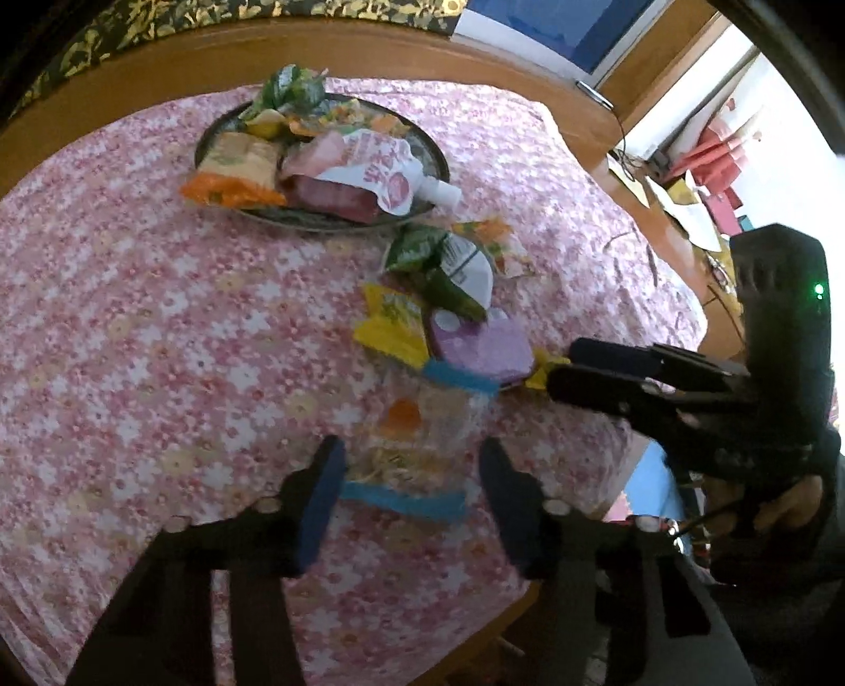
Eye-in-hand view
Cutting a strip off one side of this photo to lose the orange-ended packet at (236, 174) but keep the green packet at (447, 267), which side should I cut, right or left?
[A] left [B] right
[A] left
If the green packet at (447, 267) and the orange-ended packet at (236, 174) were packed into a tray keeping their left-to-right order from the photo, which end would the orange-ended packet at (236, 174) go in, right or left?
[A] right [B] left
[B] left
